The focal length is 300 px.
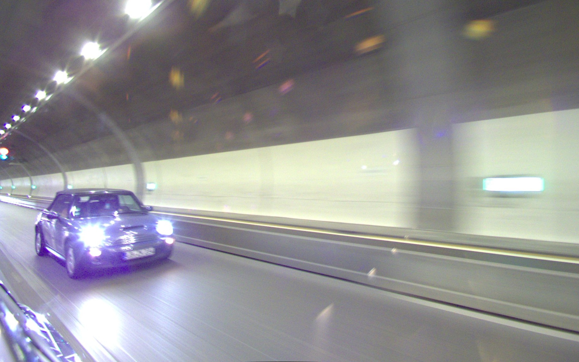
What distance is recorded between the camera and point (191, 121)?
15192mm

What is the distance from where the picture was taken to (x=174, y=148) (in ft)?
58.2

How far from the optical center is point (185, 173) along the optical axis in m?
17.8

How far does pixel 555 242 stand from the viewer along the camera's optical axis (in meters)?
6.57

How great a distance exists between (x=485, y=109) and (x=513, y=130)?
0.83m

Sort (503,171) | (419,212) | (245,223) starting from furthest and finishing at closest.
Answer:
1. (245,223)
2. (419,212)
3. (503,171)

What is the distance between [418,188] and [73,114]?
2353 centimetres

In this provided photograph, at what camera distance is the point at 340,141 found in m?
10.6

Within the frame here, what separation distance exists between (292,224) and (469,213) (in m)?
5.17

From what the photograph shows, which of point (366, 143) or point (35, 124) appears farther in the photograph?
point (35, 124)

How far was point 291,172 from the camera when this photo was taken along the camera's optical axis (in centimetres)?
1235

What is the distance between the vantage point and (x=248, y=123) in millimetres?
13033

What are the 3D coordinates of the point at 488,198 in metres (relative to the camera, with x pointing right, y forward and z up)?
(5.33, 7.88, -0.46)

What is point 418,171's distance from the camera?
9.07 meters

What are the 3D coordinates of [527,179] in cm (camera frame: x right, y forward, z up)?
(591, 734, 1)

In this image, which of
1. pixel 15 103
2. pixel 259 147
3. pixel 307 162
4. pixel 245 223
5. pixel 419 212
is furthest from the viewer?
pixel 15 103

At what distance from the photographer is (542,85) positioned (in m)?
6.91

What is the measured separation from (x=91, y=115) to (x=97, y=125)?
1.11 meters

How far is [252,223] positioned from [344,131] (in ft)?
14.8

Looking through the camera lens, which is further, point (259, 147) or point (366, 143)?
point (259, 147)

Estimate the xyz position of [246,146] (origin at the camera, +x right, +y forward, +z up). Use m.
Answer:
(-1.78, 13.78, 1.50)

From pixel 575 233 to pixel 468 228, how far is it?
207 centimetres

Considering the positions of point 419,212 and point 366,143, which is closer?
point 419,212
